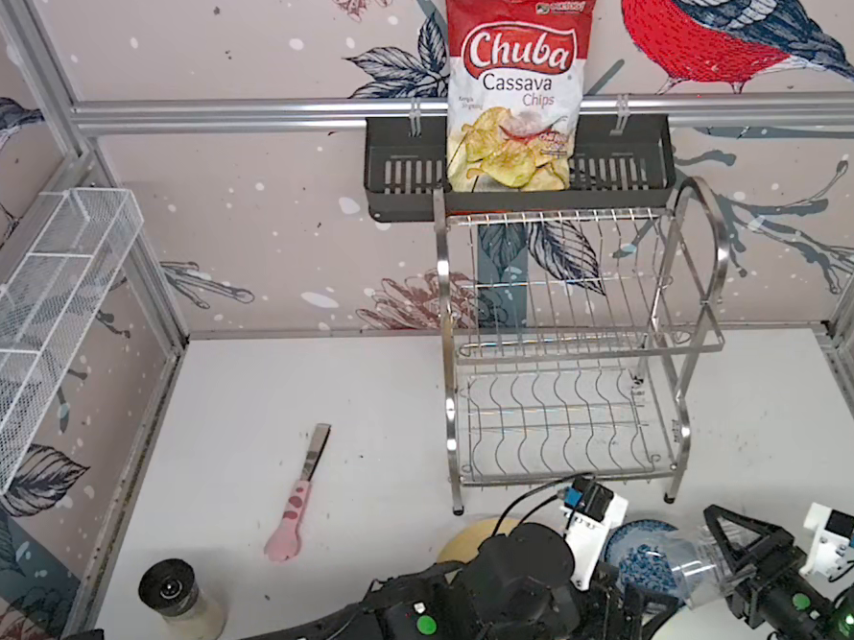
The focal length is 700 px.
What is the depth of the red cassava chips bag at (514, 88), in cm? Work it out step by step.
Opposite edges: (447, 88), (581, 88)
True size ≈ 16.5 cm
Size in the image = 581 - 447 = 134 px
Distance from the camera = focal length · true size / size in the image = 700 · 16.5 / 134 = 86.2 cm
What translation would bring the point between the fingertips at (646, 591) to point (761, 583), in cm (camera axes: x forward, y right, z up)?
-1.3, 10.7, 1.1
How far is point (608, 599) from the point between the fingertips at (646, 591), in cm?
11.2
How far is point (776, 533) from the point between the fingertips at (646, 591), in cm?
14.3
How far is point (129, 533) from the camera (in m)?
0.99
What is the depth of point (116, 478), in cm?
110.1
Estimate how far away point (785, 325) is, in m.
1.28
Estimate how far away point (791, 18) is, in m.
0.89
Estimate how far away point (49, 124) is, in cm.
93.2
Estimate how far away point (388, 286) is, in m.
1.22
